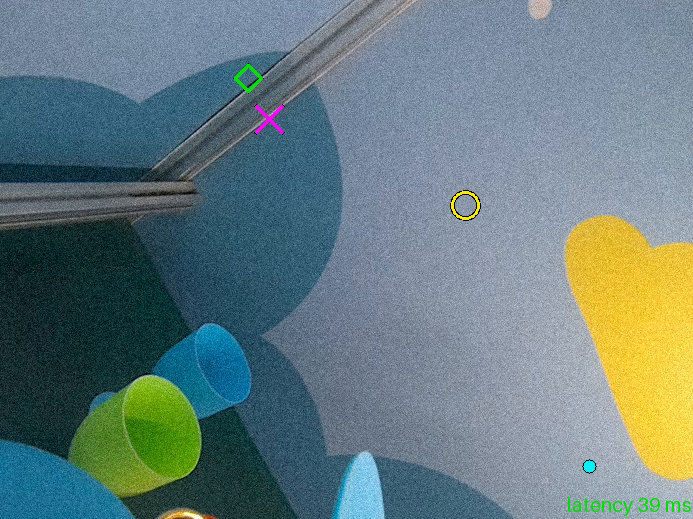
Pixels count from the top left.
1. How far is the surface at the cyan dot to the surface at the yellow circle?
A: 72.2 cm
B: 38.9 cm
B
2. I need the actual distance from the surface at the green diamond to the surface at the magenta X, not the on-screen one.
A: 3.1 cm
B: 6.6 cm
B
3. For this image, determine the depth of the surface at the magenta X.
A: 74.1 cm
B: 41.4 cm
A
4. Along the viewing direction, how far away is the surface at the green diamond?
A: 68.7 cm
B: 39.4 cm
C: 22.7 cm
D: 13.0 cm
A
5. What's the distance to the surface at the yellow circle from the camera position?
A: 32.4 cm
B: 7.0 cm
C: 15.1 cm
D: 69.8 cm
D
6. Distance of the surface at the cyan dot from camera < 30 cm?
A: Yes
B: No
B
